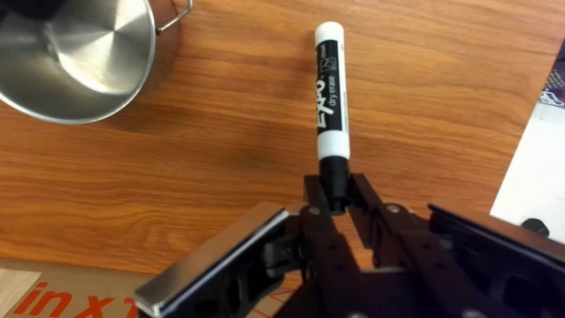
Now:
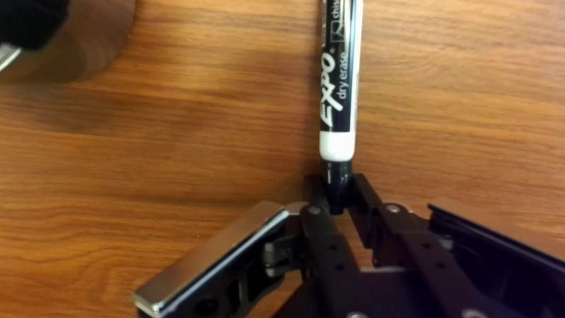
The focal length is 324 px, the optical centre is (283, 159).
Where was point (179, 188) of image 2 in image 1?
[203, 172]
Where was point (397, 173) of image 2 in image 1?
[355, 167]
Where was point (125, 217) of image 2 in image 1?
[163, 190]
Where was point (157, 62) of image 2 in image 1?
[191, 85]
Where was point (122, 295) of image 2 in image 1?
[158, 243]
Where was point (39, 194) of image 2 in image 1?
[101, 172]
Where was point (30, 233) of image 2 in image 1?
[94, 199]
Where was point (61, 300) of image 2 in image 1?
[115, 246]
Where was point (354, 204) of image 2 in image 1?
on the gripper
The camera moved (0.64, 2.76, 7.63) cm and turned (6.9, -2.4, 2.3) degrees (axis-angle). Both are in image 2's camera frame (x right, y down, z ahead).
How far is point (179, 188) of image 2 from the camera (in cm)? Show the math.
Same point in image 1: (203, 172)
Lens distortion: small
With the camera's turn undone = (203, 172) rotated by (-6.9, 2.4, -2.3) degrees = (218, 214)
Shift in x = 218 - 179 = 39 px
Pixels from centre = 218 - 283 = -65 px
Depth = (focal length * move right - pixels from centre * move ahead) / shift = (324 * 0.64 - (-65) * 7.63) / 39 = (207.36 - (-495.95)) / 39 = 703.31 / 39 = 18.0 cm
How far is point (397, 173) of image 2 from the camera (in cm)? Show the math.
Same point in image 1: (355, 167)
Lens distortion: small
With the camera's turn undone = (355, 167) rotated by (-6.9, 2.4, -2.3) degrees = (371, 203)
Shift in y = 203 - 173 = 30 px
Pixels from centre = 203 - 159 = 44 px
Depth = (focal length * move down - pixels from centre * move ahead) / shift = (324 * 2.76 - 44 * 7.63) / 30 = (894.24 - 335.72) / 30 = 558.52 / 30 = 18.6 cm
